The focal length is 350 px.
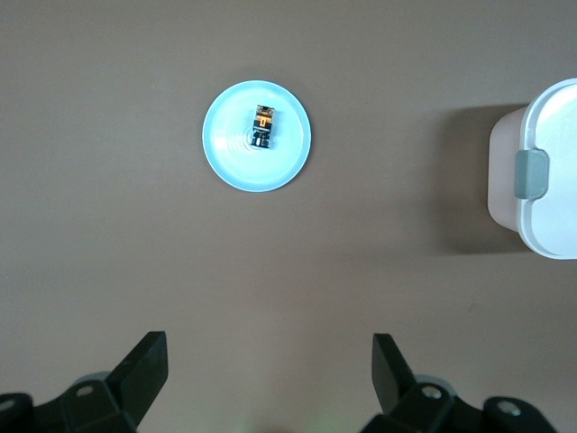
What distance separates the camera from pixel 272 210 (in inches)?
24.76

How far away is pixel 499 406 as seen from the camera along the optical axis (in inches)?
3.83

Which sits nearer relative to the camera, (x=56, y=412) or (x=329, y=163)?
(x=56, y=412)

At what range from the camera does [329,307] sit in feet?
2.146

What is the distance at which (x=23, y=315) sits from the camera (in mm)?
672

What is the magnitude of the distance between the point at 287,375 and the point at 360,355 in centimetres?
14.7

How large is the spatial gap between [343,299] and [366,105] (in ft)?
1.152

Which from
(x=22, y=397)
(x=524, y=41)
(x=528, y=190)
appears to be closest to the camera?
(x=22, y=397)

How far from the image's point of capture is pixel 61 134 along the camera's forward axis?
2.025 feet

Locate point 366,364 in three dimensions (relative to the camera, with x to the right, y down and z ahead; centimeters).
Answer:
(14.5, 27.8, 67.1)

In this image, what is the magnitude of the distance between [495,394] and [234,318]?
20.76 inches

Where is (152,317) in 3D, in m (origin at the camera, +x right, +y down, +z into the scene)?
(-0.265, 0.187, 0.666)

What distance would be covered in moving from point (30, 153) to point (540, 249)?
2.766 feet

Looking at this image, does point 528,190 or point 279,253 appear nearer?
point 528,190

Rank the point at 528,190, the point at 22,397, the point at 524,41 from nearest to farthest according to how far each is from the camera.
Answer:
the point at 22,397
the point at 528,190
the point at 524,41

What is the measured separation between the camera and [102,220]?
0.640 metres

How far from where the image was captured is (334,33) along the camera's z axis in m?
0.580

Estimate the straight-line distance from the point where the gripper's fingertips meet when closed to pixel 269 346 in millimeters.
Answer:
537

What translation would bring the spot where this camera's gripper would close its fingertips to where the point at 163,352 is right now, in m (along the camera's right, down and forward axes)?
(-0.044, -0.006, -0.017)

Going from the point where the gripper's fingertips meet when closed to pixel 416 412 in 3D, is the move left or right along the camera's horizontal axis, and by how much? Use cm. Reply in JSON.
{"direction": "right", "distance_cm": 4.4}

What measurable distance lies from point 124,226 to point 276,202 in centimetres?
28.3

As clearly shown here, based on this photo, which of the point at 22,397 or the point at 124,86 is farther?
the point at 124,86

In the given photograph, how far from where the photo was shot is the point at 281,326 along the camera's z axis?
26.07 inches

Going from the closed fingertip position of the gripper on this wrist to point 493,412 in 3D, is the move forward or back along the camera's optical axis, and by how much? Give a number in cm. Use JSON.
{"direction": "back", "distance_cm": 6.9}

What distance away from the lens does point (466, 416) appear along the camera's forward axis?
0.332 feet

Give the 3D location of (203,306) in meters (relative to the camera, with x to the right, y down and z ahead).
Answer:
(-0.167, 0.162, 0.660)

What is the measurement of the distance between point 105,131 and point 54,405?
0.611 m
